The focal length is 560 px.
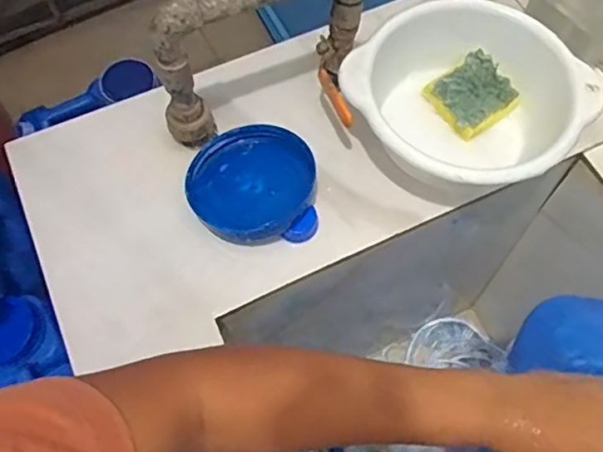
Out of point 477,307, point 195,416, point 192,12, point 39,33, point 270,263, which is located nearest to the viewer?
point 195,416

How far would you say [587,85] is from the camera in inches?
20.20

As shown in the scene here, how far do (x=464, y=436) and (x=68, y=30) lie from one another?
1816 mm

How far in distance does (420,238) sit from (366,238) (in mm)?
71

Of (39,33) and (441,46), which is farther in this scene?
(39,33)

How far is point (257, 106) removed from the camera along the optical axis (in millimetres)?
607

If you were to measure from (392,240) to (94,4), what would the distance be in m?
1.573

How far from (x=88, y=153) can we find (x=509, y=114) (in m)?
0.444

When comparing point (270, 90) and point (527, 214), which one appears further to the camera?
point (527, 214)

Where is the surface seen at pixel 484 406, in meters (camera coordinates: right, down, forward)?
(0.124, 0.123, 0.380)

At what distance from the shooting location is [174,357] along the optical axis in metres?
0.345

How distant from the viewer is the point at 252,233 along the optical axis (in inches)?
19.91

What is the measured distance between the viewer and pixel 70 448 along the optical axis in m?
0.253

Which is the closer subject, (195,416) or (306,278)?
(195,416)

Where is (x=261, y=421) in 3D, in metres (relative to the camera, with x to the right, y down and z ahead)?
(-0.025, 0.120, 0.340)

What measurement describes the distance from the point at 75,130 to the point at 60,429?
409 mm

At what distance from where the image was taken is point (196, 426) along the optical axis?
0.316m

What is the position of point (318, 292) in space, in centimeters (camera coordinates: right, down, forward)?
(1.8, 6.9, 57.3)

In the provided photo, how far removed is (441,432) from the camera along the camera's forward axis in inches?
14.71

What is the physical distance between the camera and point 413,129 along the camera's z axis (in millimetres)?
586

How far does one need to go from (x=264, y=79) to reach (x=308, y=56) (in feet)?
0.188

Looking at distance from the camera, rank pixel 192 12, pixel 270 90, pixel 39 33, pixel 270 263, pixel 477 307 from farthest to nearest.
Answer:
pixel 39 33 → pixel 477 307 → pixel 270 90 → pixel 270 263 → pixel 192 12

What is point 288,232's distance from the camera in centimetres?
52.2
